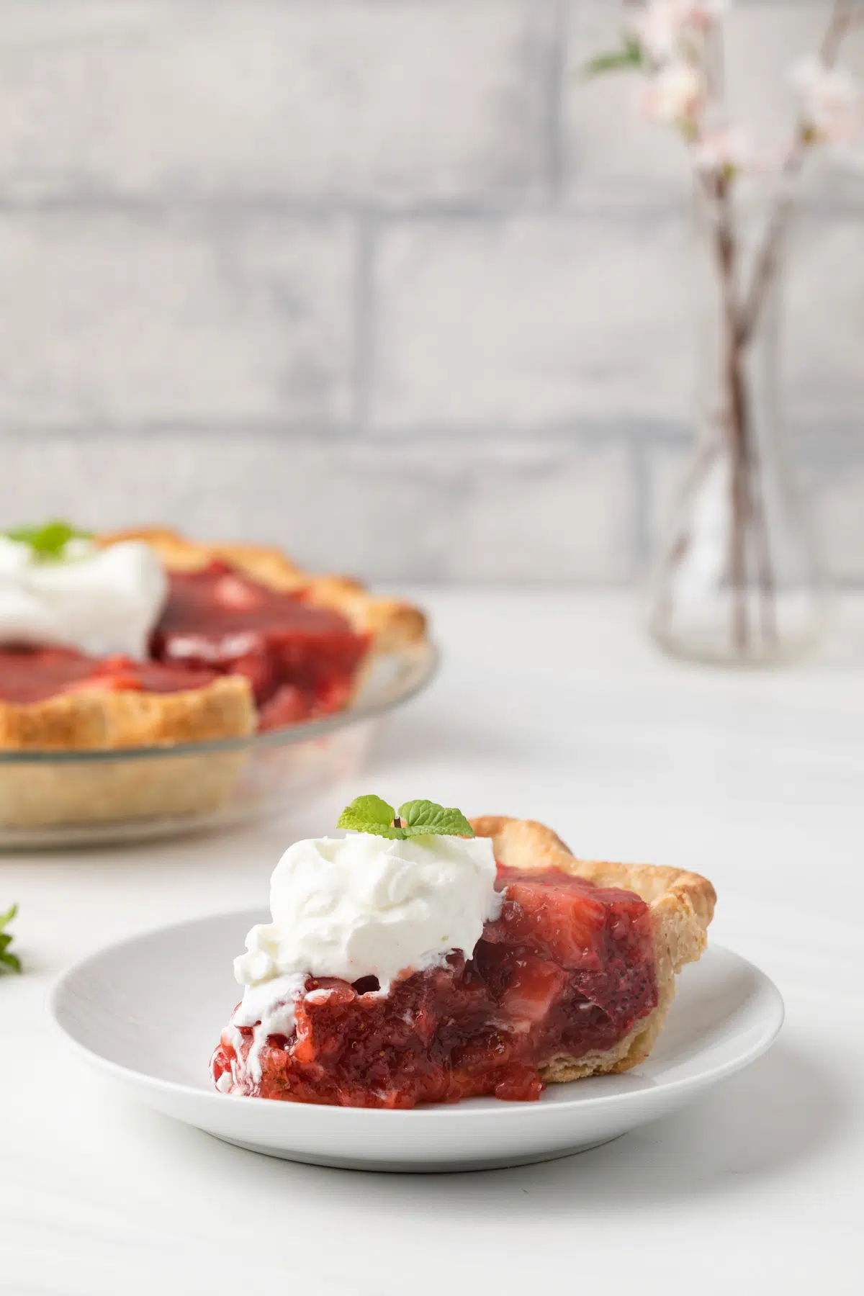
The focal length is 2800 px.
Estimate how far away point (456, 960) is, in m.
0.689
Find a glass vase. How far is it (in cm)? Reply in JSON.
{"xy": [739, 473], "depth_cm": 125.8}
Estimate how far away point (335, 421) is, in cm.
168.3
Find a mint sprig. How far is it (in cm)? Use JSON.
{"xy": [405, 821], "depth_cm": 71.6}
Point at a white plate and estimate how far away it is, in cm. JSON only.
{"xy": [196, 996], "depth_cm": 73.0}
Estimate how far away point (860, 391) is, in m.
1.658
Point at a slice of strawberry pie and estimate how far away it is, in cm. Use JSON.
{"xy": [452, 965], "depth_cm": 68.9}
